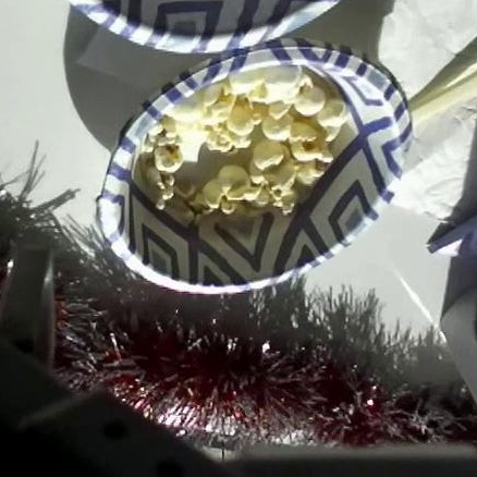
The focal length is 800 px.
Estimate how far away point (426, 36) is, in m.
0.366
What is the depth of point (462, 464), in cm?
9.5
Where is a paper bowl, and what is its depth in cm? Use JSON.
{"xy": [208, 257], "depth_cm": 40.0}
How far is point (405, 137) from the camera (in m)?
0.356
